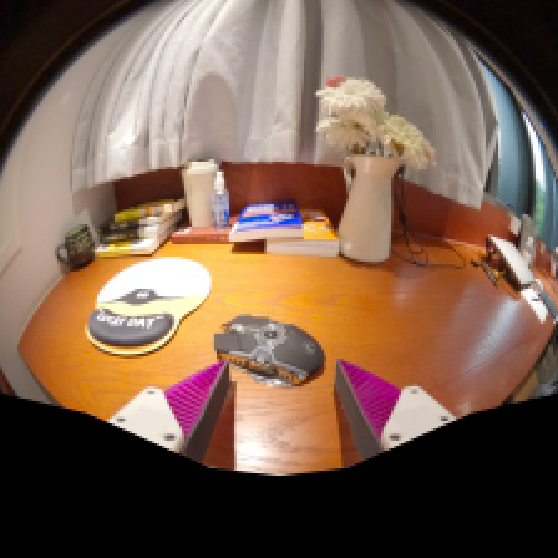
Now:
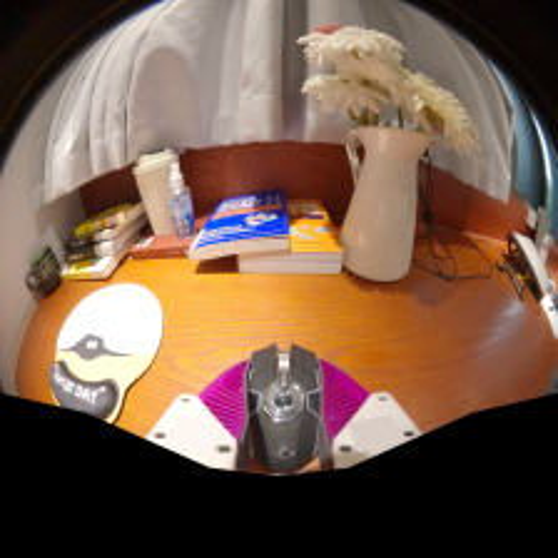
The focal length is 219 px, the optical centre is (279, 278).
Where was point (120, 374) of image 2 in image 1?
[175, 310]
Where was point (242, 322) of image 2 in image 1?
[271, 279]
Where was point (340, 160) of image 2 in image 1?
[338, 178]
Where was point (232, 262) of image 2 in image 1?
[261, 245]
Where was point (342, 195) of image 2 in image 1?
[340, 207]
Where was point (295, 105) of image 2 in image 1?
[308, 137]
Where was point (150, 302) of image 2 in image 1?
[198, 267]
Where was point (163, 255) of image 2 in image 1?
[200, 240]
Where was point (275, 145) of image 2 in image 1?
[292, 166]
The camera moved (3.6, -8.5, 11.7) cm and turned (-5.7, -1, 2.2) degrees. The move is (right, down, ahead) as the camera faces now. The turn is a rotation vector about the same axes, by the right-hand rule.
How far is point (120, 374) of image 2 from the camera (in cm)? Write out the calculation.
Same point in image 1: (175, 310)
Lens distortion: too large to triangulate
Depth by eye ≈ 17.6 cm
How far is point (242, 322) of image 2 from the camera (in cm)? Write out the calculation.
Same point in image 1: (271, 279)
Lens distortion: small
Without the rotation = (271, 279) rotated by (5.7, 1, -2.2) degrees = (274, 257)
Disparity in y = 257 - 322 = -65 px
Pixels from centre = 257 - 278 = -21 px
Depth = (focal length · move down - pixels from centre · move ahead) / disparity = (219 · (-8.5) - (-21) · 11.7) / (-65) = (-1861.5 - (-245.7)) / (-65) = -1615.8 / (-65) = 24.9 cm
